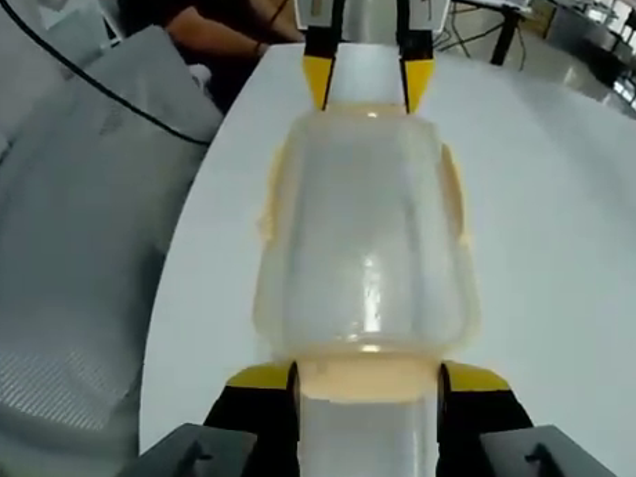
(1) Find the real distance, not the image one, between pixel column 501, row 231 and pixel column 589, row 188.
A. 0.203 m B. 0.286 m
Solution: A.
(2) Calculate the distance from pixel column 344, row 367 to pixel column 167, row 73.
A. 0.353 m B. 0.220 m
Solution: A.
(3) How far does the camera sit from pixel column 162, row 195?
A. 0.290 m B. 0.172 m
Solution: A.
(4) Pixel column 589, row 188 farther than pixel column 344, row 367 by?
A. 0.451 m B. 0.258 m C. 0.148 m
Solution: C.
